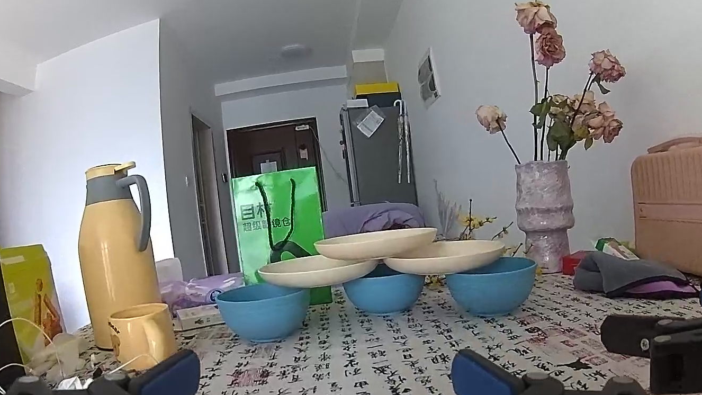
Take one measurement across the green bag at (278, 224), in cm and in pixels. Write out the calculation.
Real size ≈ 16.7 cm
Edges: (236, 231), (321, 219)
Size in the image = √((321 - 236)² + (231 - 219)²) = 86 px
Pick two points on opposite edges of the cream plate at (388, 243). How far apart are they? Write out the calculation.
Real size ≈ 17.7 cm
Edges: (319, 251), (433, 239)
Size in the image = √((433 - 319)² + (251 - 239)²) = 115 px
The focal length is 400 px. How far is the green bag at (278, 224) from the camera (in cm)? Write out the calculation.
Depth = focal length · real size / size in the image = 400 · 16.7 / 86 = 77.7 cm
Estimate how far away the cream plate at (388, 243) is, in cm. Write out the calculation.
Depth = focal length · real size / size in the image = 400 · 17.7 / 115 = 61.6 cm
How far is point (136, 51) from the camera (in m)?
2.634
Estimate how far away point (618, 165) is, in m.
0.855
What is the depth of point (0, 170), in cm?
268.6
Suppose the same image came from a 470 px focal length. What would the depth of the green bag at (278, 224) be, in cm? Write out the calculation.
Depth = focal length · real size / size in the image = 470 · 16.7 / 86 = 91.3 cm
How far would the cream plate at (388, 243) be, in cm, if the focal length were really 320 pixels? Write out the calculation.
Depth = focal length · real size / size in the image = 320 · 17.7 / 115 = 49.3 cm
